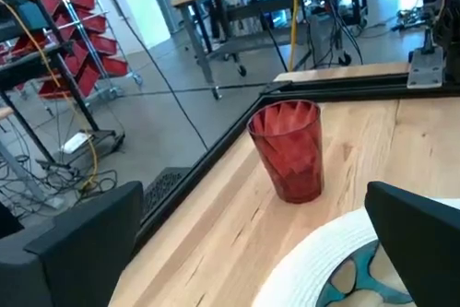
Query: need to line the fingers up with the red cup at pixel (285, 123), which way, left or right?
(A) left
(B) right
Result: (B)
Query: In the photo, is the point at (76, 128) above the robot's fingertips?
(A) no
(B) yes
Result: (B)
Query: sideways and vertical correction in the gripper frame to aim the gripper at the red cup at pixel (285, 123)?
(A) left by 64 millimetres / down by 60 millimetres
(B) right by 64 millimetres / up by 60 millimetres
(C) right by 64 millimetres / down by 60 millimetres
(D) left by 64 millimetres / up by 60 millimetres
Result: (C)
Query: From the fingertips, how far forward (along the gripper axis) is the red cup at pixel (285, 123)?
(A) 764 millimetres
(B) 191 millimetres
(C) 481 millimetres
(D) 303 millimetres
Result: (D)
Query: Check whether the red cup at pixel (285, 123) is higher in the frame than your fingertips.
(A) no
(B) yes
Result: (B)
